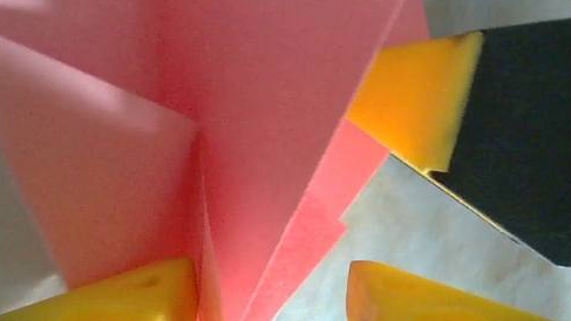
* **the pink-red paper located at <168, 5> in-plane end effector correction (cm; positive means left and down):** [+2.1, -5.1]
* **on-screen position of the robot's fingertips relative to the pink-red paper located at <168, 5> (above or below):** below
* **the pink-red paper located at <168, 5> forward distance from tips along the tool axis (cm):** 2.4
